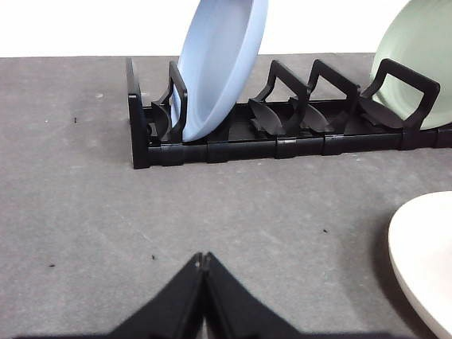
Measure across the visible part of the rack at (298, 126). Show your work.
Physical size: about 10.6 cm
Edge pixels: (286, 66), (293, 157)
Apparent size = sqrt((293 - 286)^2 + (157 - 66)^2) = 91 px
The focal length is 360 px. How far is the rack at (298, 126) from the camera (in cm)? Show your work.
Distance = focal length * physical size / apparent size = 360 * 10.6 / 91 = 41.9 cm
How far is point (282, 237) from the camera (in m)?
0.302
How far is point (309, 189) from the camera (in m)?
0.359
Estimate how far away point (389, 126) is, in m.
0.447
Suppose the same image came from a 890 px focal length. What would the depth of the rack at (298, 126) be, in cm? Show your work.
Distance = focal length * physical size / apparent size = 890 * 10.6 / 91 = 103.7 cm
